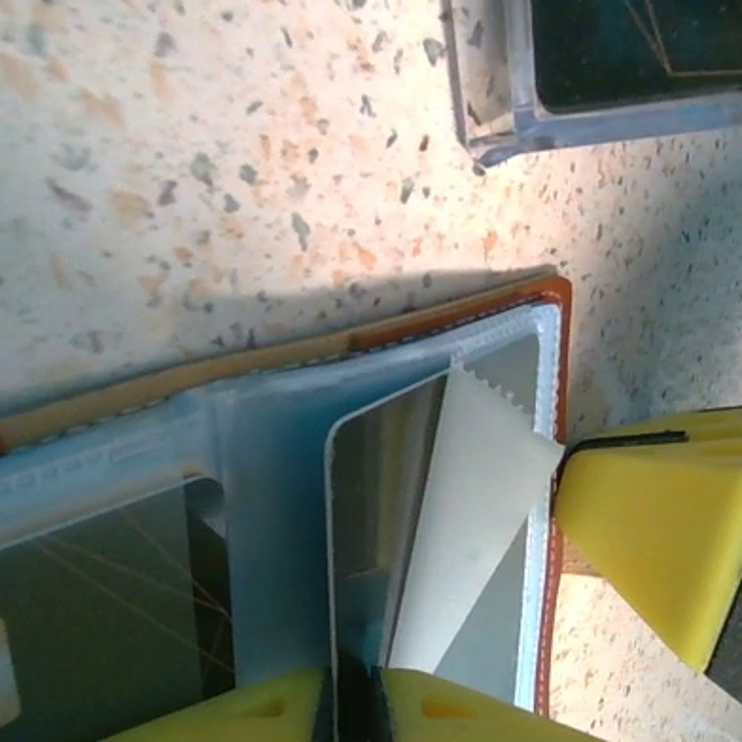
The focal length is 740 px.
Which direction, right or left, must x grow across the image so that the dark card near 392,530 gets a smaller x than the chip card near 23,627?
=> left
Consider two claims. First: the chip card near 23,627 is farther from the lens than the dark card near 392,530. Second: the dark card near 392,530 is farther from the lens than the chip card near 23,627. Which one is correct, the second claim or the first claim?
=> the second claim
